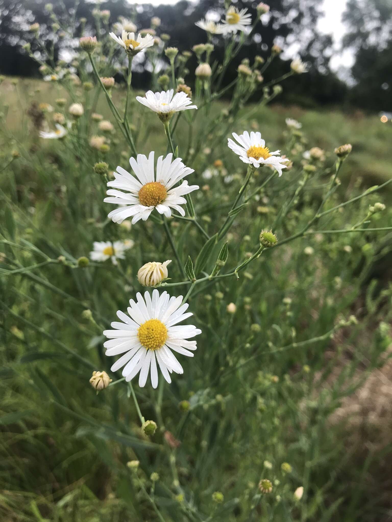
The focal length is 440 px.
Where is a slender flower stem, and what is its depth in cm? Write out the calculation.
Position in the image: (173, 247)
Endpoints: (163, 218), (184, 276)
Size in the image = √((184 - 163)² + (276 - 218)²) = 62 px
Physical size ≈ 1.8 cm
Distance from the camera = focal length × physical size / size in the image = 440 × 1.8 / 62 = 12.8 cm
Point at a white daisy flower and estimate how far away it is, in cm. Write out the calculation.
Position in the image: (151, 338)
Endpoints: (122, 374), (182, 296)
Size in the image = √((182 - 122)² + (374 - 296)²) = 98 px
Physical size ≈ 2.5 cm
Distance from the camera = focal length × physical size / size in the image = 440 × 2.5 / 98 = 11.2 cm
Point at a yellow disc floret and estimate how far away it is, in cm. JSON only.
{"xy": [152, 334], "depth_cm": 11.1}
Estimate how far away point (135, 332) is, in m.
0.113
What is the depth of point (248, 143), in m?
0.130
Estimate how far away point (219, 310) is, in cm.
16.6
